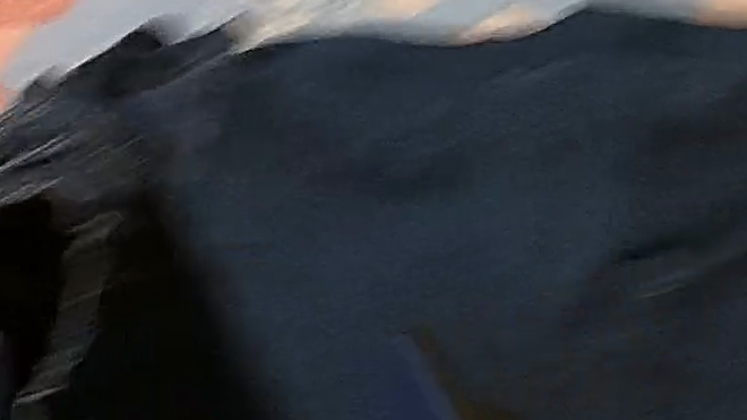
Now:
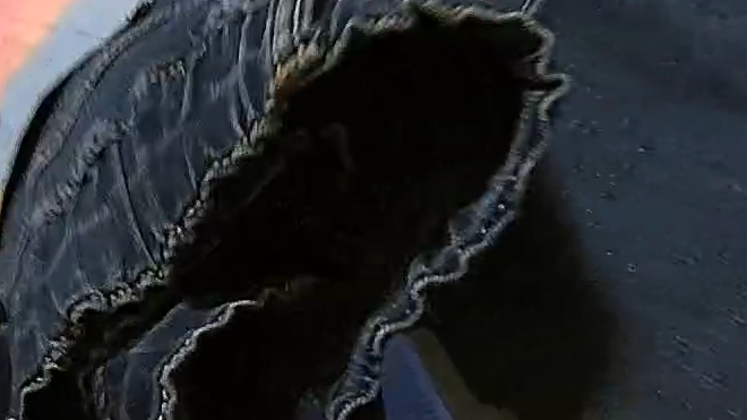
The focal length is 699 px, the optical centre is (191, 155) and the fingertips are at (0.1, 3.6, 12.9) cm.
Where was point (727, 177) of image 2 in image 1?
[380, 269]
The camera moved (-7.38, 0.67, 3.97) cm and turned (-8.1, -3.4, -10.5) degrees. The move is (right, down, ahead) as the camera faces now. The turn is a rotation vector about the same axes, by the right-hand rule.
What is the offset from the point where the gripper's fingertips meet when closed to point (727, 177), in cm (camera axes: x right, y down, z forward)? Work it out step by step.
Match in image 1: (380, 269)
Lens distortion: too large to triangulate
Depth ≈ 13.2 cm
Right of the camera ≈ 13.0 cm
Down from the camera ≈ 0.5 cm
Offset = (right, down, depth) − fingertips = (13.0, 0.5, 13.2) − (0.1, 3.6, 12.9) = (12.9, -3.1, 0.3) cm
Would closing now pinch that exact spot? no
